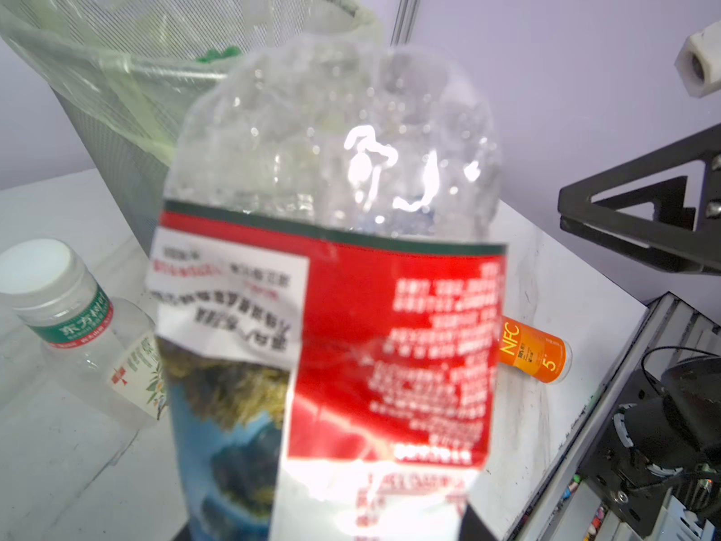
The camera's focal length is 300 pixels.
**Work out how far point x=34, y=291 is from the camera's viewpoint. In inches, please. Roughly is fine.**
About 6in.

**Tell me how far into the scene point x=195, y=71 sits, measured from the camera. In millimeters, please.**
About 146mm.

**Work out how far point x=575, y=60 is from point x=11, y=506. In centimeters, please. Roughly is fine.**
About 90cm.

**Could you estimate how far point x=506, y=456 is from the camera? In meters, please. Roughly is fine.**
About 0.36m.

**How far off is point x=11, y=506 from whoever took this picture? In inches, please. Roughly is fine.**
About 9in.

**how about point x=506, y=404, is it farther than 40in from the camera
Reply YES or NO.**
NO.

